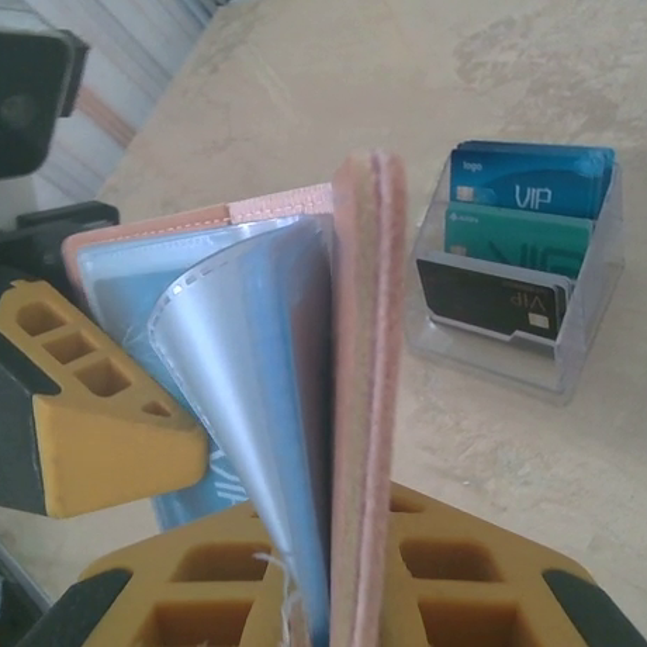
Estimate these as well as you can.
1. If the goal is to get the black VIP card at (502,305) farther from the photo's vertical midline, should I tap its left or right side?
Left.
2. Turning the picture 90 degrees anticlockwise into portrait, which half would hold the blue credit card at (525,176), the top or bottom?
Top.
